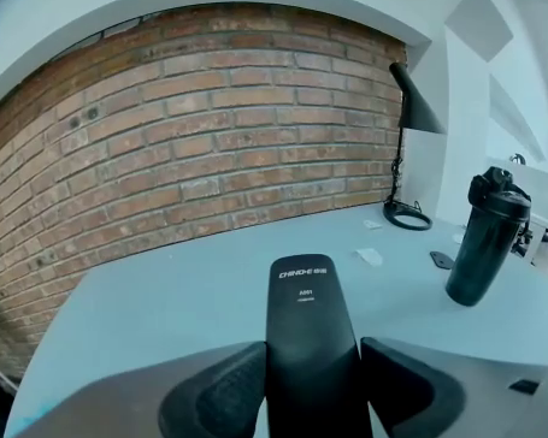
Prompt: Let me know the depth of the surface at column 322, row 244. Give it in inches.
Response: approx. 16.7in

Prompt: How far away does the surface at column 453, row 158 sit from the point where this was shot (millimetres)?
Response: approx. 474mm

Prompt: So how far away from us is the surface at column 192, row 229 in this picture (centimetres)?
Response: approx. 56.4cm

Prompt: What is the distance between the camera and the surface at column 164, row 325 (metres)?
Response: approx. 0.260m

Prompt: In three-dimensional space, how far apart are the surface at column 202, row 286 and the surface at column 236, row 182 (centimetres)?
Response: approx. 32.1cm

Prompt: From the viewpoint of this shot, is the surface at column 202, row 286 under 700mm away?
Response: yes

